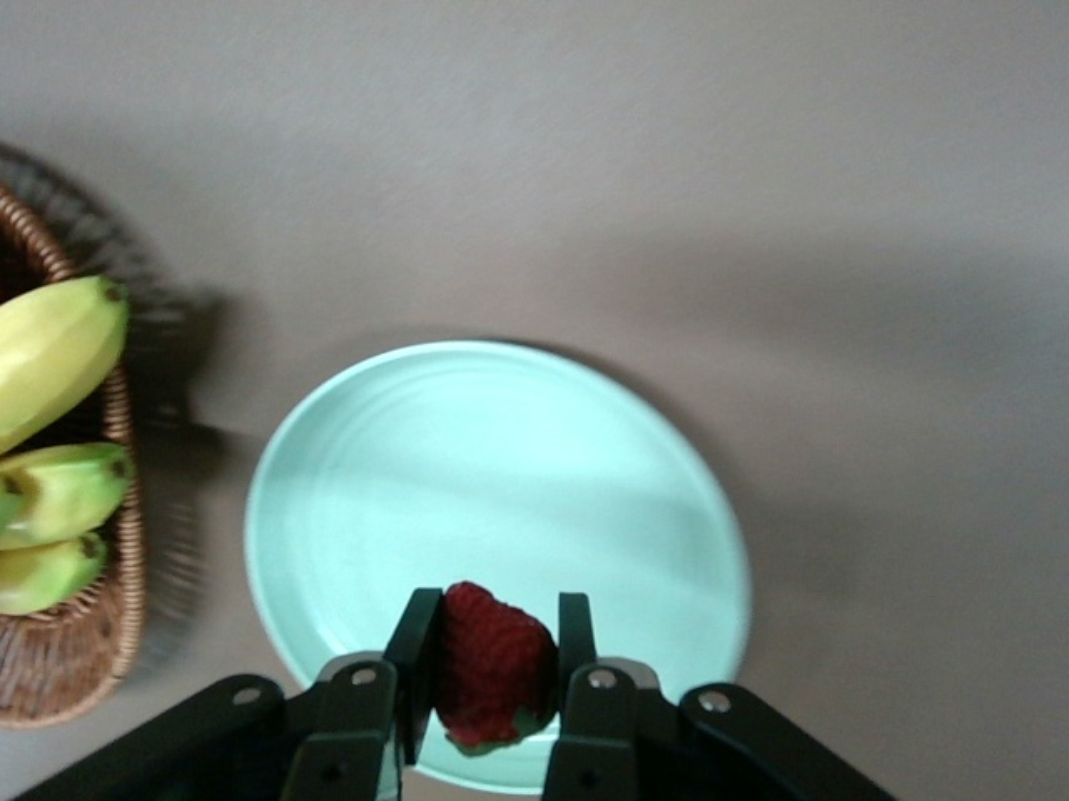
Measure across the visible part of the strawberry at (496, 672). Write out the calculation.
True span ≈ 3.1 cm
Endpoints: (496, 598), (496, 748)
Span in pixels = 748 − 598 = 150 px
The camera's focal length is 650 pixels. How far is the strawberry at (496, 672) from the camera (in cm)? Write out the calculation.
Depth = focal length × true span ÷ span in pixels = 650 × 3.1 ÷ 150 = 13.4 cm
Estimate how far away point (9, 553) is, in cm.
25.6
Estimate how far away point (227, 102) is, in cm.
24.0
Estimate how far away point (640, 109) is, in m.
0.215
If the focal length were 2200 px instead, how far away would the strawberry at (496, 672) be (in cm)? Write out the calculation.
Depth = focal length × true span ÷ span in pixels = 2200 × 3.1 ÷ 150 = 45.5 cm
